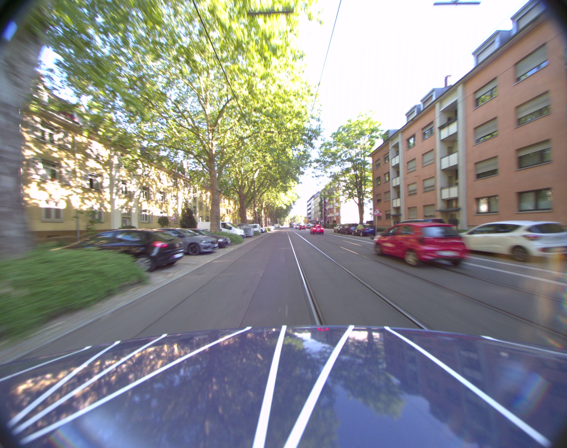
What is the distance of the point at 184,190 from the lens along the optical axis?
35.6m

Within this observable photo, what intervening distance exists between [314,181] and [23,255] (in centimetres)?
3683

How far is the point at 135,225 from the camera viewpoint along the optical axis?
23.3m

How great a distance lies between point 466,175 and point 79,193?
33226 millimetres

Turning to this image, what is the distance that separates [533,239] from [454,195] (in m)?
13.1

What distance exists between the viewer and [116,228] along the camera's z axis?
2067 cm

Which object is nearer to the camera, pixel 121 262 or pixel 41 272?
pixel 41 272

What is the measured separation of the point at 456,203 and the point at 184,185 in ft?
126

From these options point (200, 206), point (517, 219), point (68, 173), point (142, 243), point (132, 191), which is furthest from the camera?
point (200, 206)

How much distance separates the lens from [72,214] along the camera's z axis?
54.2 feet

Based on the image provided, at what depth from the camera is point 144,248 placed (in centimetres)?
650

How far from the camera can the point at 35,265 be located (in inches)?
163

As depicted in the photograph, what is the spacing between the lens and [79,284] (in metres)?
3.99

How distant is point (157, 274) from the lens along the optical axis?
23.3ft

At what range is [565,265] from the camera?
285 inches

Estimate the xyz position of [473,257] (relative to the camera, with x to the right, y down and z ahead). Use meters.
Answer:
(5.22, 0.85, 5.50)

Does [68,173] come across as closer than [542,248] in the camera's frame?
No

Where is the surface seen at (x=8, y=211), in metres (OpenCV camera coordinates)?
(-5.32, -0.28, 3.84)

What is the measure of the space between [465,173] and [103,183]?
3323cm

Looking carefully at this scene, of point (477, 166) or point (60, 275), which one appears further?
point (477, 166)

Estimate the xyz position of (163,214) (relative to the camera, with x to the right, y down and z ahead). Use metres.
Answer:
(-17.85, -1.77, 29.28)

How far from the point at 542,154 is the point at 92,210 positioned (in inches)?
1346

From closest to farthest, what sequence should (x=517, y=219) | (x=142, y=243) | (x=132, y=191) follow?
(x=142, y=243)
(x=517, y=219)
(x=132, y=191)
